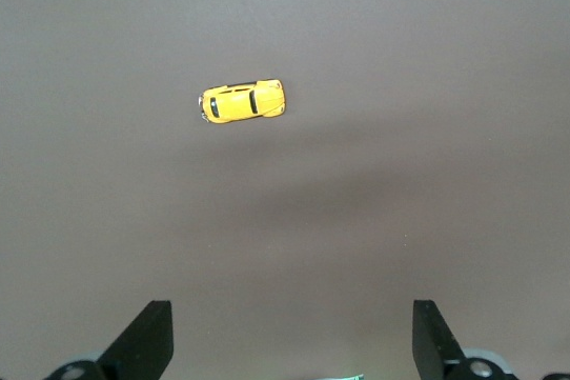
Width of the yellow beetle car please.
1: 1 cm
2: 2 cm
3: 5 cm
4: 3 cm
3
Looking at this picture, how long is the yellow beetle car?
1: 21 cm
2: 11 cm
2
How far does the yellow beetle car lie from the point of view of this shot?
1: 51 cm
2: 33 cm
1
